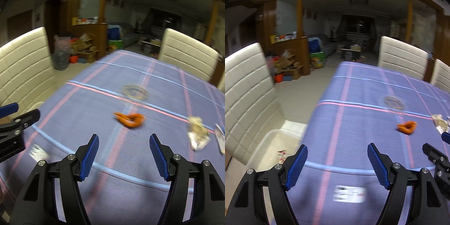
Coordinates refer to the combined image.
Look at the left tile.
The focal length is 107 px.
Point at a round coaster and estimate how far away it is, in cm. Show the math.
Pixel: (135, 91)
Opposite edges: (123, 89), (148, 94)
Size in the image = sqrt((148 - 123)^2 + (94 - 89)^2) = 25 px
True size ≈ 6.9 cm
Distance from the camera = focal length * true size / size in the image = 107 * 6.9 / 25 = 29.5 cm
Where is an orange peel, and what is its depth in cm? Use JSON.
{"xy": [130, 119], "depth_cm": 21.0}
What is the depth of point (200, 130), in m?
0.186
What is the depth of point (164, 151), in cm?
8.3
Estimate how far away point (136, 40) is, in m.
3.711
